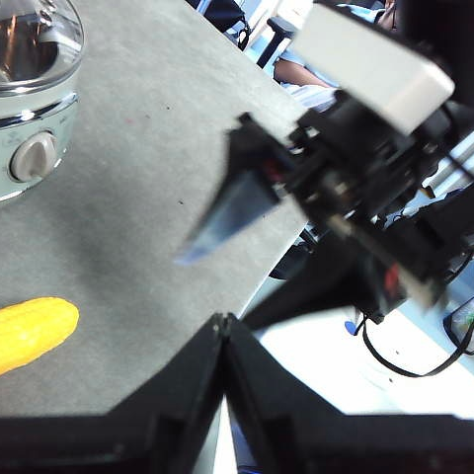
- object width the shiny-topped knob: 4 cm.
